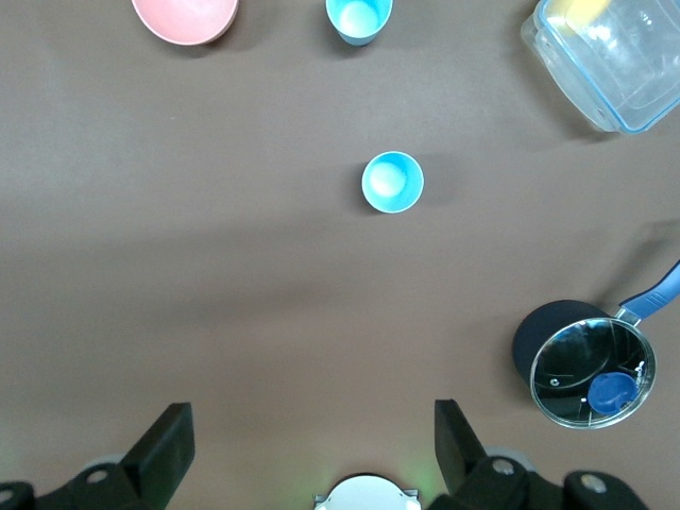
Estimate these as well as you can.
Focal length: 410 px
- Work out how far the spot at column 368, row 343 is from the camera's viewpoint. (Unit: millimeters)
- Roughly 657 mm.
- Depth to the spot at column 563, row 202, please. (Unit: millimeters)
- Roughly 597 mm.
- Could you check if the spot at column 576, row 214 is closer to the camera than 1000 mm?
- Yes.
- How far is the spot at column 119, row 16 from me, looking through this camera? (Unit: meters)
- Roughly 0.544 m.
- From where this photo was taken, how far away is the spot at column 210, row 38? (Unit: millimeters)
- Roughly 513 mm.
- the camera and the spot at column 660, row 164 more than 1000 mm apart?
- No.
